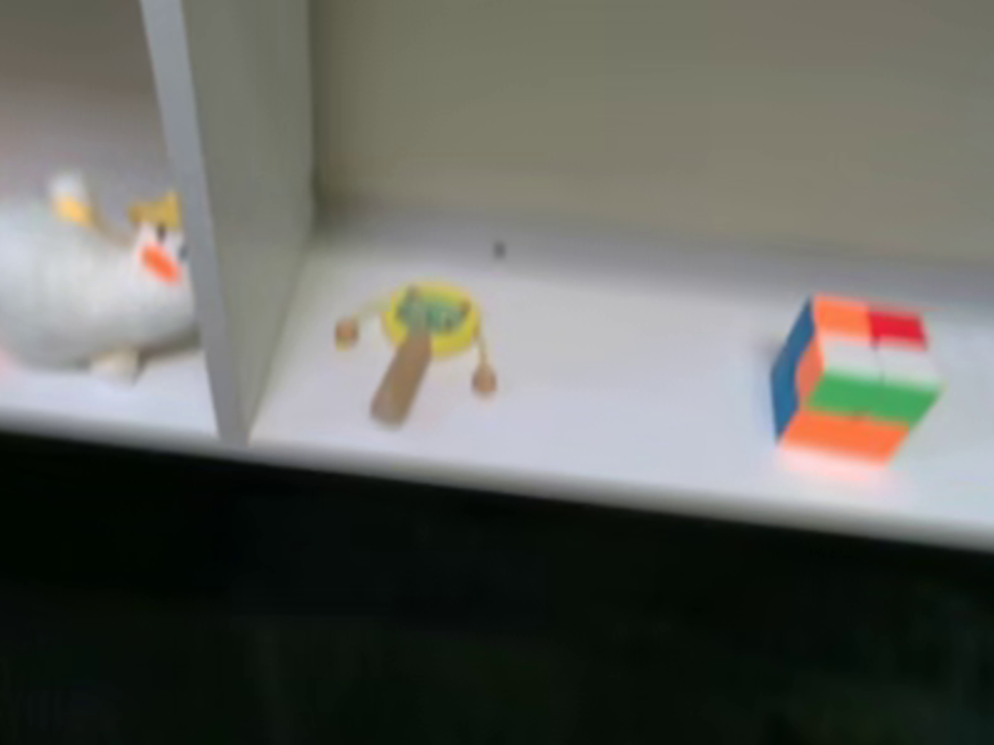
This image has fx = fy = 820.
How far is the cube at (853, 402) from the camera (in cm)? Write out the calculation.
True size ≈ 7.0 cm
Edge pixels: (844, 455), (870, 305)
Size in pixels = √((870 − 844)² + (455 − 305)²) = 152 px
Distance = focal length × true size / size in pixels = 820 × 7.0 / 152 = 37.8 cm
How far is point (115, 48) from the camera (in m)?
0.41
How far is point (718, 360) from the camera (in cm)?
42.4
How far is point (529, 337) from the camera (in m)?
0.43
